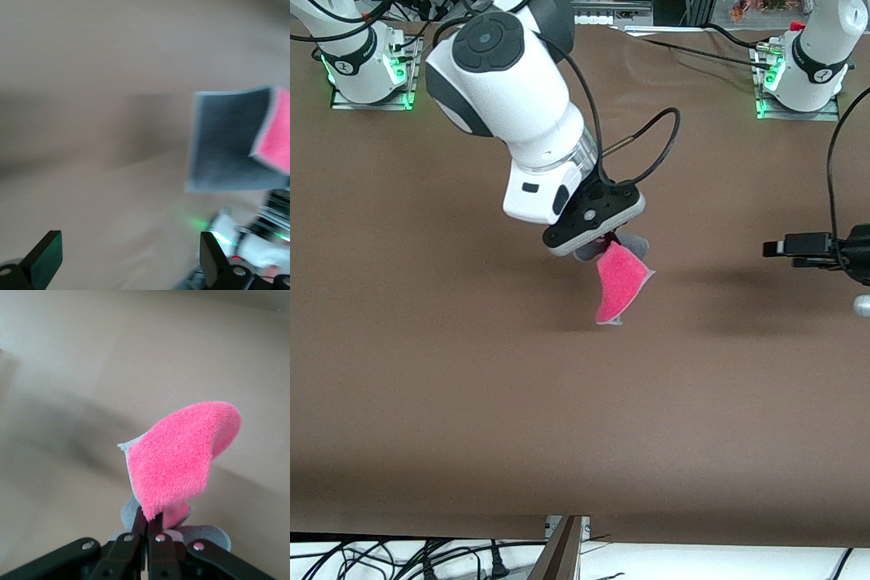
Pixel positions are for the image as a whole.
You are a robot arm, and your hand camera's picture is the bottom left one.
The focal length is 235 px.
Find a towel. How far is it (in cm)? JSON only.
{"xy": [181, 459], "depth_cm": 15.4}
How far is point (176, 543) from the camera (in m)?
0.121
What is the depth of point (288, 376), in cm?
47.7
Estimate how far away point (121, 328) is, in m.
0.616
